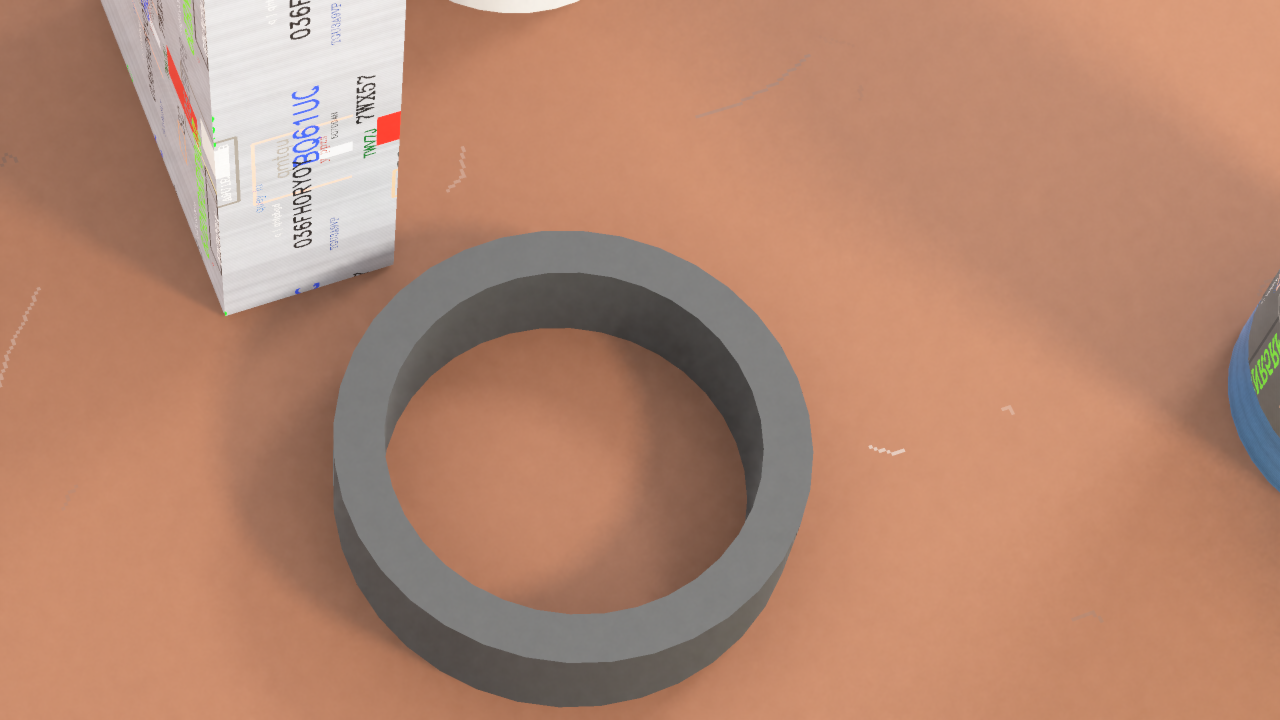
Input: So how far away from us is the point at (91,5) in this picture? No need to be exact. Reply in plain English.
Output: The distance between the lens and the point at (91,5) is 60 centimetres.
Input: How far away from the viewer does the point at (1172,291) sit? No need to be exact. Reply in plain English.
Output: The point at (1172,291) is at a depth of 60 centimetres.
Input: From the point at (988,5), how far is the point at (412,89)? No need to be exact. Reply in plain English.
Output: The 3D distance between the point at (988,5) and the point at (412,89) comes to 14 centimetres.
Input: How distant is the point at (751,439) from the point at (91,5)? No need to be exact. Reply in plain English.
Output: Going straight from the point at (91,5) to the point at (751,439) covers 18 centimetres.
Input: Which is closest to the camera between the point at (371,35) and the point at (988,5)? Reply in plain English.
Output: Between the point at (371,35) and the point at (988,5), the one more in the foreground is the point at (371,35).
